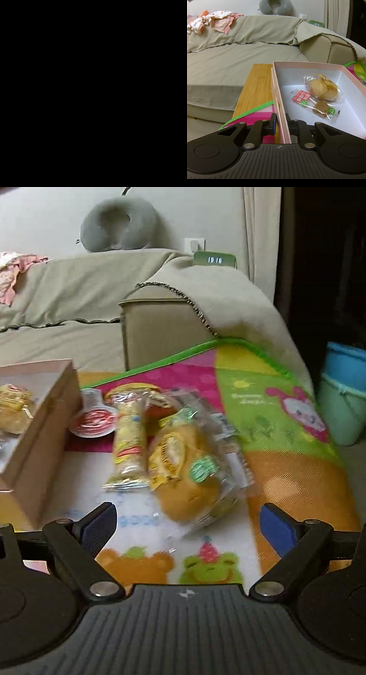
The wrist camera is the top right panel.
From this vantage point, how far off is the wooden table at (257,85) (millimeters)? Just the number.
=> 270
i need the depth for the red-labelled snack pack at (315,104)
I need it in millimeters. Just the number.
=> 213
Is the covered sofa at (224,62) less than 400 mm from the camera?
=> No
